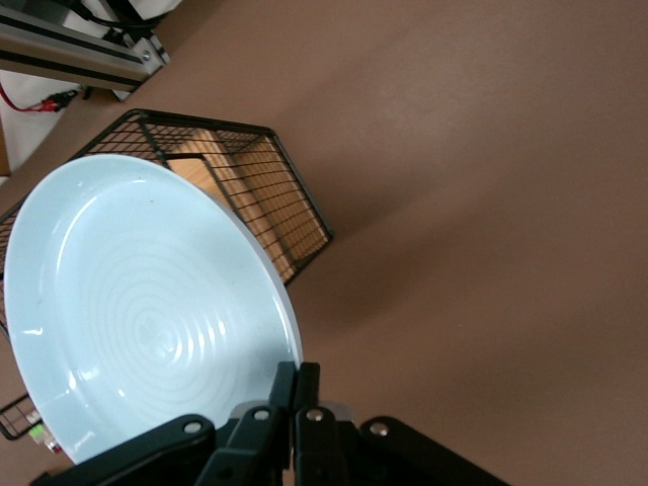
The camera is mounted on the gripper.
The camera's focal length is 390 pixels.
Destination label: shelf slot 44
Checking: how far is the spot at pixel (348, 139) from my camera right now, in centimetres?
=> 47.1 cm
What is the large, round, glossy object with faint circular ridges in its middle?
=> A plate
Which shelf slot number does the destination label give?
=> Slot 44
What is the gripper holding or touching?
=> The gripper is holding a plate by its rim.
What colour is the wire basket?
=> Black
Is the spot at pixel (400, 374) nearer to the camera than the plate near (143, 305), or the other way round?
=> The plate near (143, 305)
